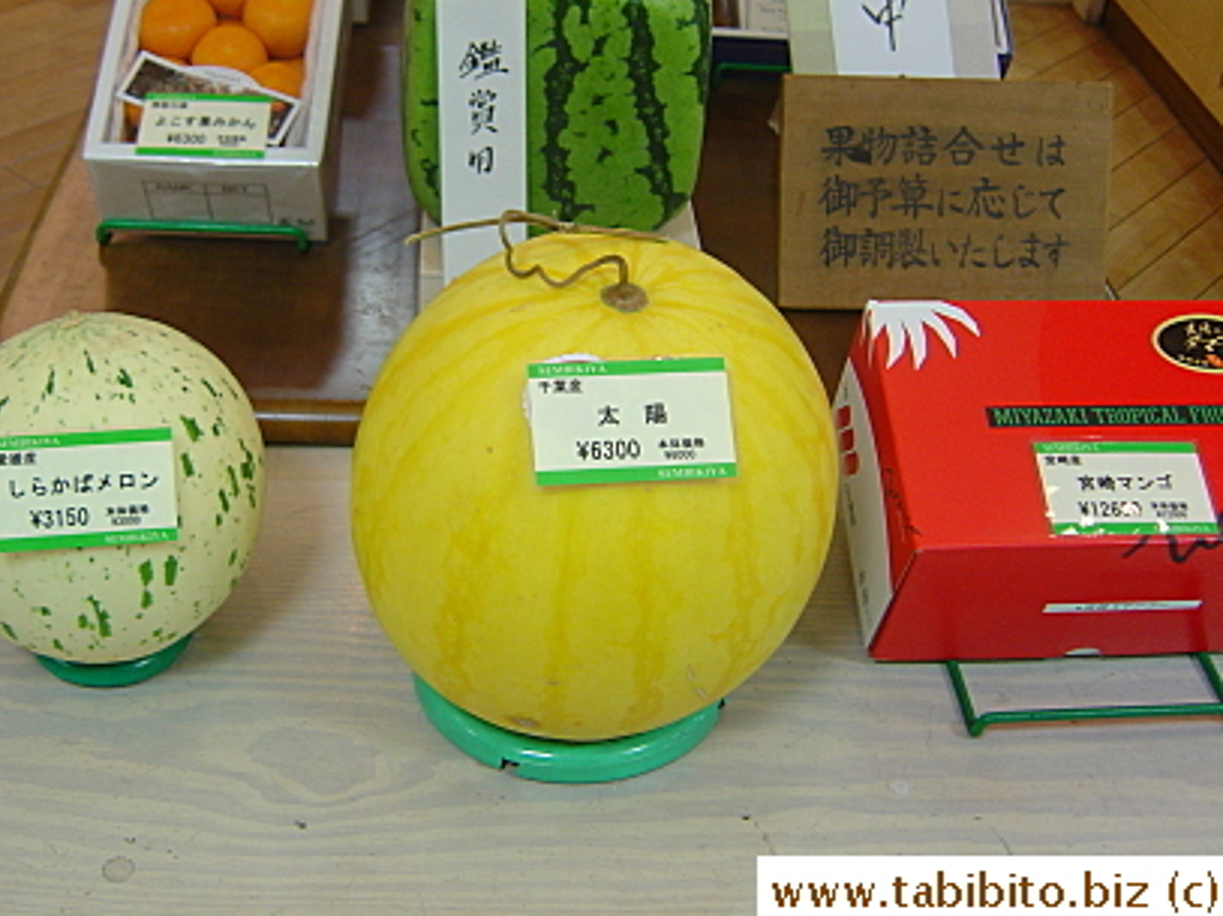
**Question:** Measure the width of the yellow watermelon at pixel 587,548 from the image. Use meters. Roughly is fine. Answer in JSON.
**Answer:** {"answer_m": 0.24}

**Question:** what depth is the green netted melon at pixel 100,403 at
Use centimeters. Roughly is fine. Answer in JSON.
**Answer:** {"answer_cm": 102}

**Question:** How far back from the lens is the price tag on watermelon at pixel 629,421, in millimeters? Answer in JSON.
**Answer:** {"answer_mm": 944}

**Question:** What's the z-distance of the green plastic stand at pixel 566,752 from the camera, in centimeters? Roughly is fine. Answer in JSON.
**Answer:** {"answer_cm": 105}

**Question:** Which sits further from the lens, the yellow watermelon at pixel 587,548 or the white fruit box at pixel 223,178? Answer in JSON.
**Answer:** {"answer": "white fruit box"}

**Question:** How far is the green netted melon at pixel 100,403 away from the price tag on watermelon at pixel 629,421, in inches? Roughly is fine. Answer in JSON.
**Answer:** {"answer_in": 11}

